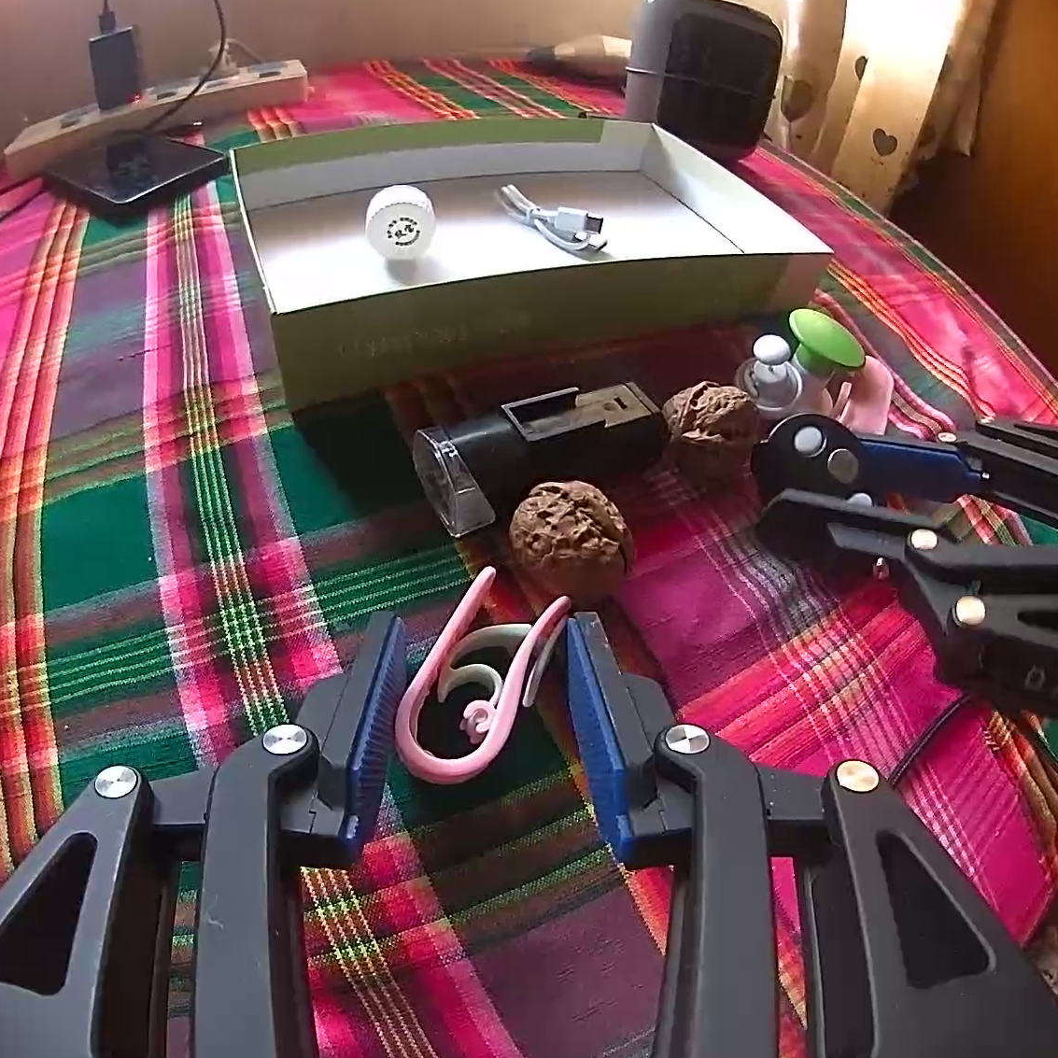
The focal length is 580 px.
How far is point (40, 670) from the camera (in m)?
0.107
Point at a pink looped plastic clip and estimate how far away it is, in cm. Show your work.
Pixel: (486, 720)
Opposite edges: (429, 650), (521, 705)
Apparent span = sqrt((521 - 429)^2 + (705 - 650)^2) = 107 px
True span ≈ 2.3 cm
Depth = focal length * true span / apparent span = 580 * 2.3 / 107 = 12.5 cm
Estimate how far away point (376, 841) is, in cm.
10.0
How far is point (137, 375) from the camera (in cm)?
16.8
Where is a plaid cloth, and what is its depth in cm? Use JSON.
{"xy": [81, 547], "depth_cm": 12.9}
